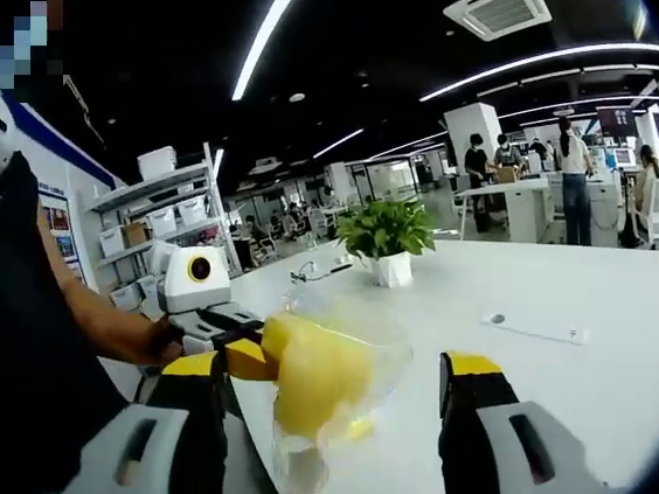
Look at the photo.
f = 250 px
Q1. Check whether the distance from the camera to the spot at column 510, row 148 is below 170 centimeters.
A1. No

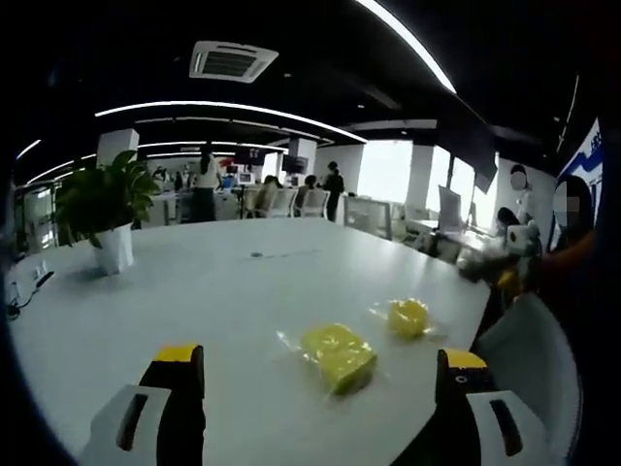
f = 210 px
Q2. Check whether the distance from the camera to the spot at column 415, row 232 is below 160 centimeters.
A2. No

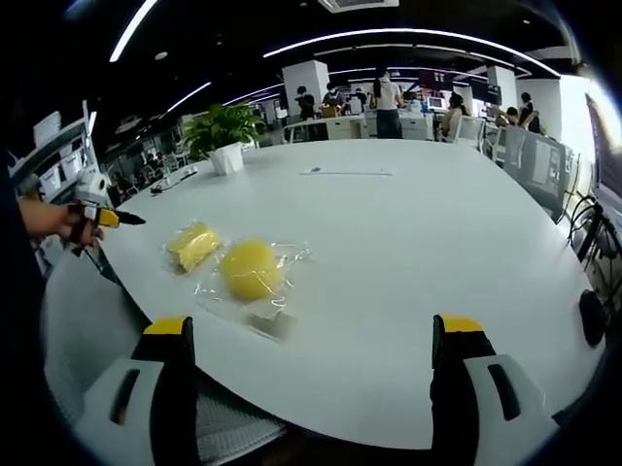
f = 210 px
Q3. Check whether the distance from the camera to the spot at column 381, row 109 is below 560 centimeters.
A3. Yes

